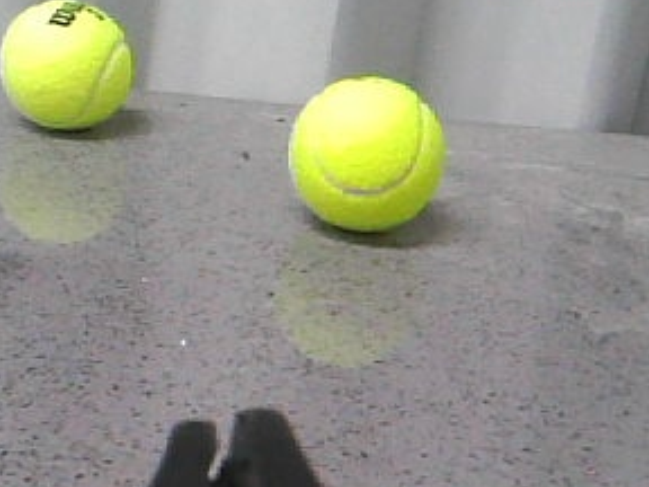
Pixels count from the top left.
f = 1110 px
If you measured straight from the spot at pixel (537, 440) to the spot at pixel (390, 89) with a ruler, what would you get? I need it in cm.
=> About 17.7 cm
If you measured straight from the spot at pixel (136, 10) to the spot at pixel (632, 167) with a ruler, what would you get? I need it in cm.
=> About 30.1 cm
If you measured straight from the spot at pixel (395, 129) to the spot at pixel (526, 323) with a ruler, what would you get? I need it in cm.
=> About 9.3 cm
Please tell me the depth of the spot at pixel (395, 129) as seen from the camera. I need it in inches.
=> About 17.7 in
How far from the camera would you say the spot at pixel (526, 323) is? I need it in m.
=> About 0.418 m
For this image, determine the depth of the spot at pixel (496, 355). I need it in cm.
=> About 39.0 cm
